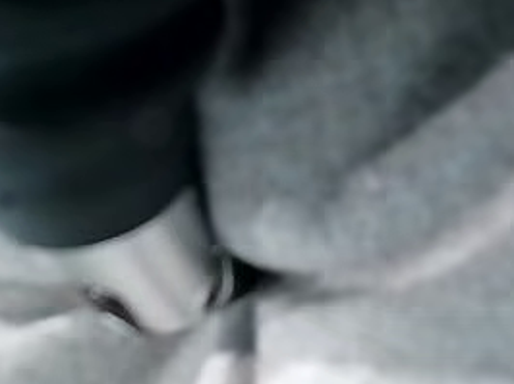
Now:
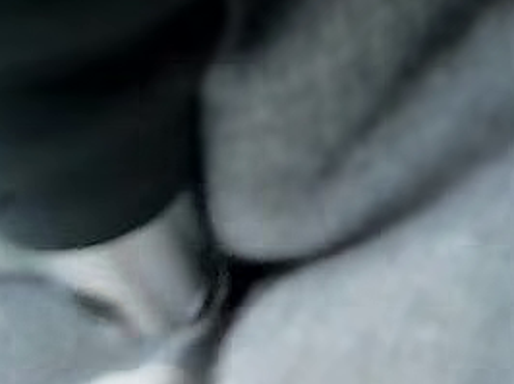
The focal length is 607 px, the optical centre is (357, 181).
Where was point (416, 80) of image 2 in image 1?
moved
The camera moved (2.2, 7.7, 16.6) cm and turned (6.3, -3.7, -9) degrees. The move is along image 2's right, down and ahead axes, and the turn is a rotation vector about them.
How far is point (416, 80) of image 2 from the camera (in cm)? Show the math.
Same point in image 1: it moved, so can't triangulate
Depth by eye ≈ 6.8 cm
